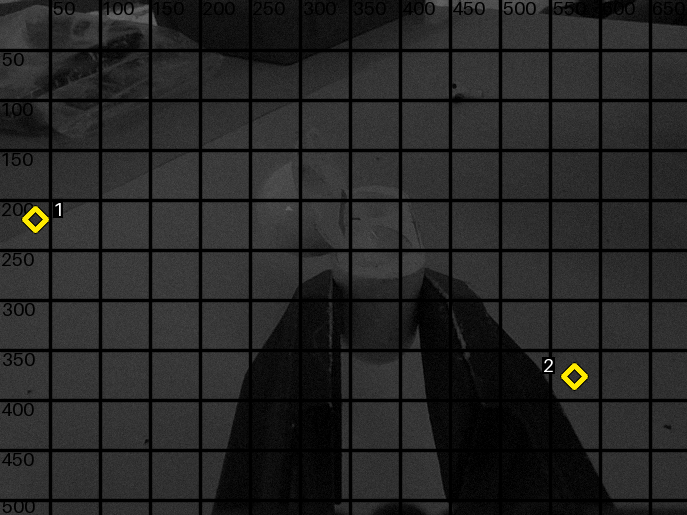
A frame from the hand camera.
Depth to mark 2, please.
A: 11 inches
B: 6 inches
B
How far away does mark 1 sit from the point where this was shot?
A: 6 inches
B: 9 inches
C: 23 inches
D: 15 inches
B
